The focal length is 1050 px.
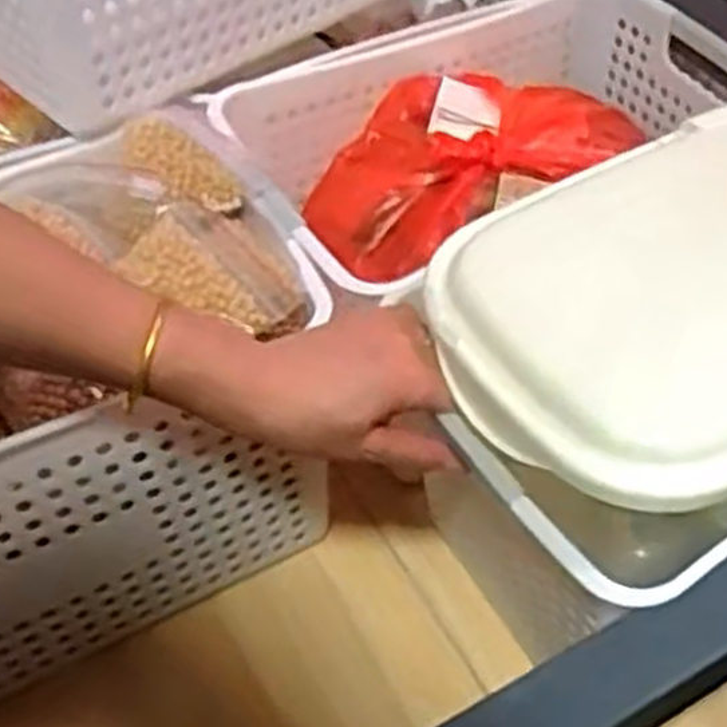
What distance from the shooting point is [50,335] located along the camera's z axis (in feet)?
1.491

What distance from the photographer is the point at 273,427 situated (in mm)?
504

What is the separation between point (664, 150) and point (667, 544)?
0.733ft

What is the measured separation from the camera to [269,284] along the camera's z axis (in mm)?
605

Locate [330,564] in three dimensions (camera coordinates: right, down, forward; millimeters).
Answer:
(-20, 136, 722)

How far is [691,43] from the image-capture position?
787 mm

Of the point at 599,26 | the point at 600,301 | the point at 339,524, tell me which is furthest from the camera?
the point at 599,26

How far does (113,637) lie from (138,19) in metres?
0.380

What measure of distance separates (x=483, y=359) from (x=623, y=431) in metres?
0.076

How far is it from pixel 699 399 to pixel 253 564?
0.348m

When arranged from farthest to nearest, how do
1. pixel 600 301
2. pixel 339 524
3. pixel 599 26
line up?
pixel 599 26 > pixel 339 524 > pixel 600 301

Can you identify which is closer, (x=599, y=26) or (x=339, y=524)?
(x=339, y=524)

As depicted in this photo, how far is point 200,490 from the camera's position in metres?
0.626

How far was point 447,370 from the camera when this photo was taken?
51.3 centimetres

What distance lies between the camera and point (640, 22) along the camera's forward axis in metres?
0.814

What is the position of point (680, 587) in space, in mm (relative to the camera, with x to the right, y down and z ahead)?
(139, 98, 446)

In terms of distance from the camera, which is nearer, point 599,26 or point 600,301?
point 600,301

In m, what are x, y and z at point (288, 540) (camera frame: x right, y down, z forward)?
(-0.047, 0.117, 0.708)

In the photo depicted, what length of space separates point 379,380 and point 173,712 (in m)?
0.287

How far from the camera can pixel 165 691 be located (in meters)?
0.677

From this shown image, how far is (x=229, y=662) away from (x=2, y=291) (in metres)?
0.335

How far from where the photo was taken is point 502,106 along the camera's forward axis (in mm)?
776
